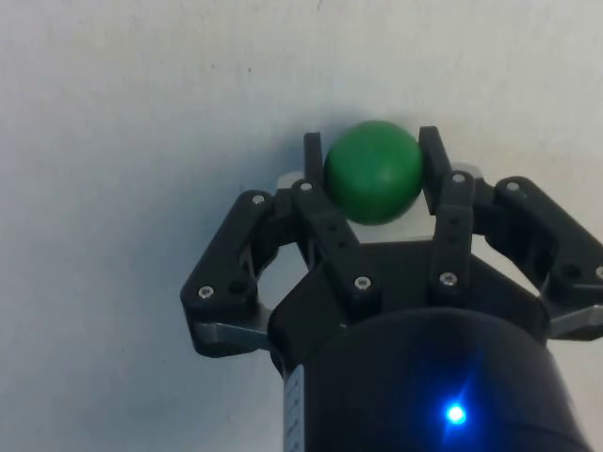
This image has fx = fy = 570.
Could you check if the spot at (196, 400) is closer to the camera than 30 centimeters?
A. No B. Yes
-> A
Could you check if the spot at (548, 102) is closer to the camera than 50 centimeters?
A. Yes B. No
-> A
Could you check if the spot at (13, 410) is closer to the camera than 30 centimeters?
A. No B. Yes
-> A
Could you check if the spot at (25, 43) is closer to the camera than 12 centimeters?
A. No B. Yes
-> A
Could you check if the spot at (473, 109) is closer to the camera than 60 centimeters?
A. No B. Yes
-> B
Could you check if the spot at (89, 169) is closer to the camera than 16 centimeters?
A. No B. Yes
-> A
